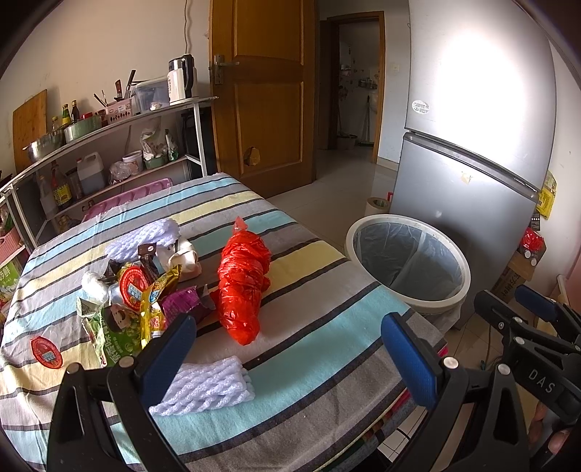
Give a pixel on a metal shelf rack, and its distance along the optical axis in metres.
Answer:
(200,134), 0.904 metres

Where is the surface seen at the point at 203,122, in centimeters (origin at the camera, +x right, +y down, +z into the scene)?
(-46.8, -71.2, 104.6)

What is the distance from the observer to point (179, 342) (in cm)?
8.5

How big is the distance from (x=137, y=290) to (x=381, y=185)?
200.3 centimetres

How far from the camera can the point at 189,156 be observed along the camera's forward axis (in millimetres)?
1134

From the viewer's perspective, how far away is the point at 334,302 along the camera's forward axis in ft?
0.70

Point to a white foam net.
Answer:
(207, 387)

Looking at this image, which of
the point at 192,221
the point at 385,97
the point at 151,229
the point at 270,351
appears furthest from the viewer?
the point at 385,97

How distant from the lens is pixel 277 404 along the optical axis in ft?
0.45

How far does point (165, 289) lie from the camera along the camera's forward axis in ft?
0.59

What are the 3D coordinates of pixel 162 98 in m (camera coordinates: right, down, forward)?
(-0.640, -0.775, 0.817)

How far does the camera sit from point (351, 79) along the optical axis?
8.231 ft

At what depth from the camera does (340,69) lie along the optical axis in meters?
2.33

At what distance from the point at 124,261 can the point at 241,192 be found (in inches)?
10.20

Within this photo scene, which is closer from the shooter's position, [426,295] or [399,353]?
[399,353]

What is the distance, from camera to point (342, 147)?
285.5 cm

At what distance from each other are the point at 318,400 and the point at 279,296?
111 millimetres

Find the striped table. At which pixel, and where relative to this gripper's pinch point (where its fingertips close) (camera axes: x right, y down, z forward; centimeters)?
(327,349), offset (3.4, 4.9, 4.4)

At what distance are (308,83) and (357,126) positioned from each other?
2136 mm

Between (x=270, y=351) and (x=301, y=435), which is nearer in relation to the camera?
(x=301, y=435)

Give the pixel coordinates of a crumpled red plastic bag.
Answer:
(242, 283)

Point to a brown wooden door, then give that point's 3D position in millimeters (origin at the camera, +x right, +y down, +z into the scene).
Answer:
(261, 91), at (-149, -931, 1068)
